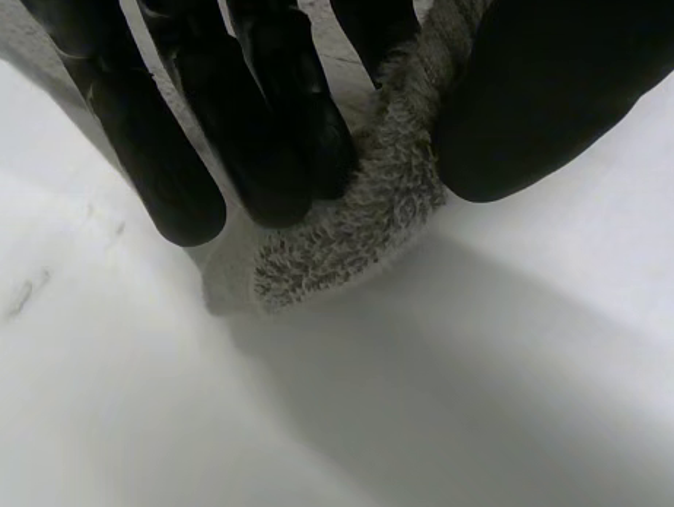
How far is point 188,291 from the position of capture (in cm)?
20.9

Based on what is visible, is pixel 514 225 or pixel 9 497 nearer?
pixel 514 225

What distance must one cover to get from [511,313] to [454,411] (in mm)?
32

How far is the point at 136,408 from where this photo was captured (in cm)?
19.6

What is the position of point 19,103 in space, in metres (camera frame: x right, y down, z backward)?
(-0.177, -0.084, -0.315)

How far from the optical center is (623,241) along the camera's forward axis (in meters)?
0.160

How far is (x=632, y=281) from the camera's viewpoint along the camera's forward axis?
15.5cm

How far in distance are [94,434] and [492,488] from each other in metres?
0.134

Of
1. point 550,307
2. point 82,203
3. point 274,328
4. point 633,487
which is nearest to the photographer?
point 633,487

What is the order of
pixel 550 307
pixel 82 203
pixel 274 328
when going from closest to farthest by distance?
pixel 550 307, pixel 274 328, pixel 82 203

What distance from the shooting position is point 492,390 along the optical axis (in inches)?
6.16

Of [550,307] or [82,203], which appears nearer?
[550,307]

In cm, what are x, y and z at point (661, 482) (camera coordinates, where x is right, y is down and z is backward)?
(7.7, 5.5, -13.7)

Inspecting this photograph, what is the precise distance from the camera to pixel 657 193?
16.2 centimetres

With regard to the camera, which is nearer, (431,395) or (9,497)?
(431,395)

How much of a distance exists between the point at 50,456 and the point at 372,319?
0.411ft

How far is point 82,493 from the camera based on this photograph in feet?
0.627

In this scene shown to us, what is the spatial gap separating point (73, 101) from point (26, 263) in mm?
94

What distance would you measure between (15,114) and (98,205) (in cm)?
11.1

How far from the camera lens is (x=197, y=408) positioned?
187 mm

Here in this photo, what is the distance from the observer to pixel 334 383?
0.569 ft

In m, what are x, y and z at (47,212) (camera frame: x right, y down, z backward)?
(-0.132, -0.019, -0.260)

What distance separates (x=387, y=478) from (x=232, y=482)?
4.8 cm
